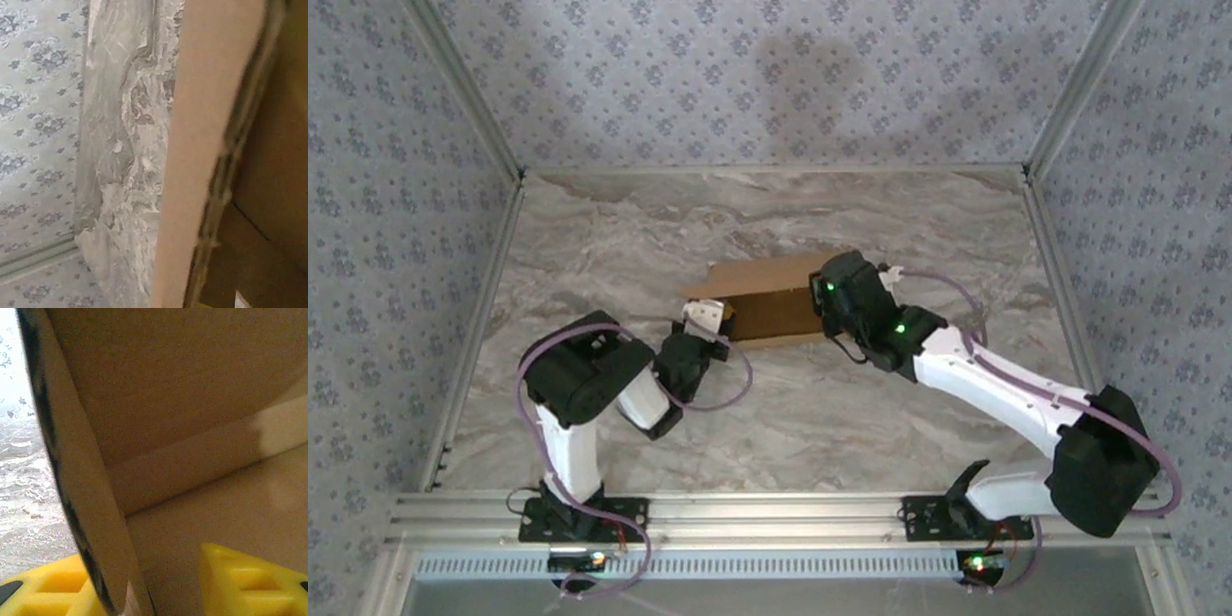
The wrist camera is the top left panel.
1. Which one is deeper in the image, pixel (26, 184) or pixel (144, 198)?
Pixel (26, 184) is further away.
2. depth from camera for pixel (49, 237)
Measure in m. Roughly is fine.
0.86 m from the camera.
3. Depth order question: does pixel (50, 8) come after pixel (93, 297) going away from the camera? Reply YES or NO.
NO
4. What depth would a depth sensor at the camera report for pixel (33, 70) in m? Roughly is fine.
Pixel (33, 70) sits about 0.58 m away.
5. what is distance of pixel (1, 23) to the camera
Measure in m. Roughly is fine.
Depth: 0.51 m.
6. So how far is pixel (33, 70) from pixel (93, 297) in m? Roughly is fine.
Estimated: 0.45 m.
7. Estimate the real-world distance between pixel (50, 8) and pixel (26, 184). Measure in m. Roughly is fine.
approx 0.31 m
